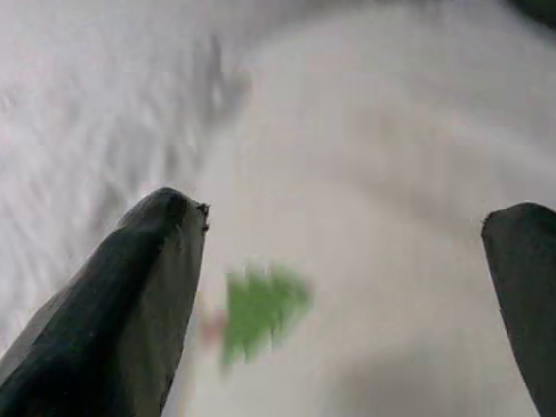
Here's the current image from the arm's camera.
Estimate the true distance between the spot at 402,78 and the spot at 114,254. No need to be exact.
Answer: 0.24 m.
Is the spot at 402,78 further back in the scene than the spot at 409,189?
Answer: Yep.
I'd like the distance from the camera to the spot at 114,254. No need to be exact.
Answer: 0.07 m.
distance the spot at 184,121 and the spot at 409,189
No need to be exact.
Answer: 0.44 m.
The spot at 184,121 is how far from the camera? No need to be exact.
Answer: 0.59 m.
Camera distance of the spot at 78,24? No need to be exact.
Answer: 0.89 m.
